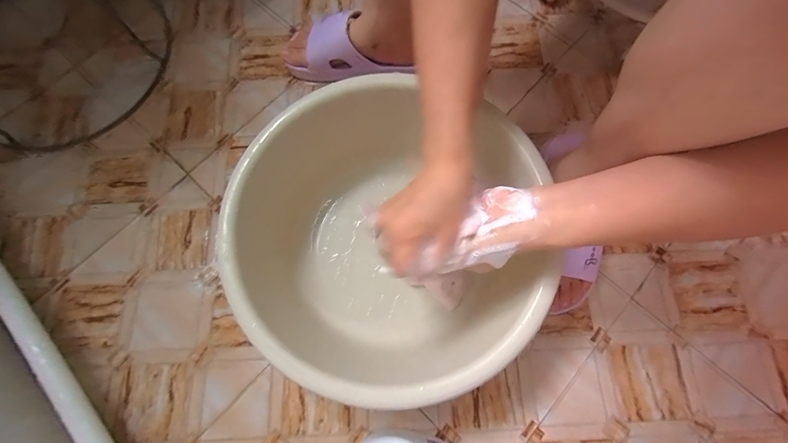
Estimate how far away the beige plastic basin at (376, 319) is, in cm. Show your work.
Endpoints: (216, 254), (560, 254)
True size: about 43.4 cm
Size in the image = 560 - 216 = 344 px
Focal length: about 340 px
Distance = focal length * true size / size in the image = 340 * 43.4 / 344 = 42.9 cm
